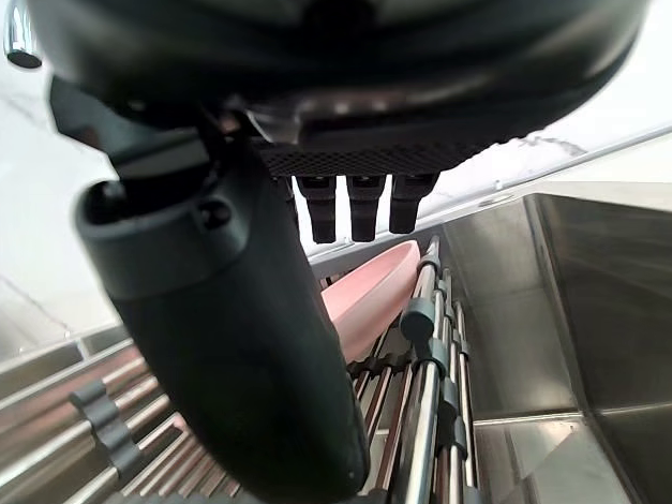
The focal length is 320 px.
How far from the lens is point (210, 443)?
0.06 meters

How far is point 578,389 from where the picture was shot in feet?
0.84

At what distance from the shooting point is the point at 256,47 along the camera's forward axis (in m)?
0.04

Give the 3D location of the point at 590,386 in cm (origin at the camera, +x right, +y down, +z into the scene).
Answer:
(19.1, 10.1, 23.6)

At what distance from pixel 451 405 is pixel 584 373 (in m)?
0.21

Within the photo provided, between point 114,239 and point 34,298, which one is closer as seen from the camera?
point 114,239

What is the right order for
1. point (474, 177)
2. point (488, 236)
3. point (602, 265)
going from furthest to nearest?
point (474, 177) > point (488, 236) > point (602, 265)

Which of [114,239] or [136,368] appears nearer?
[114,239]

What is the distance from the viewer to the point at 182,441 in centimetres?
20.3

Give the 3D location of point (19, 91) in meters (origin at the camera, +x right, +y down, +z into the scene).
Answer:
(-0.625, -0.317, 0.645)

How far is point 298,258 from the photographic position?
6.3 cm

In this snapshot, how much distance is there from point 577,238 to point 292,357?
0.19m

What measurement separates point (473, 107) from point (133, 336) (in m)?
0.07

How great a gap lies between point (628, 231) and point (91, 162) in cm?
77.2

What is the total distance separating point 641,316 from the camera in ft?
0.47

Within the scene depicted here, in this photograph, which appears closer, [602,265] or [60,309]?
[602,265]

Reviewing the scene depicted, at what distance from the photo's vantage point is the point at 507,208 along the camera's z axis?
0.26 metres

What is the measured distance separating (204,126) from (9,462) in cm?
22.3

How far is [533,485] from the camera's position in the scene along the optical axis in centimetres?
23.5

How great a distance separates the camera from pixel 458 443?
0.09 meters

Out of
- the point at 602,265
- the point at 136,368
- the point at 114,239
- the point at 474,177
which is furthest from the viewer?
the point at 474,177

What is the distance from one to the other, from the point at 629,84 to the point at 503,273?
0.28 metres

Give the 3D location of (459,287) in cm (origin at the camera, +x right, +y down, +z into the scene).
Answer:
(10.9, 3.2, 28.4)
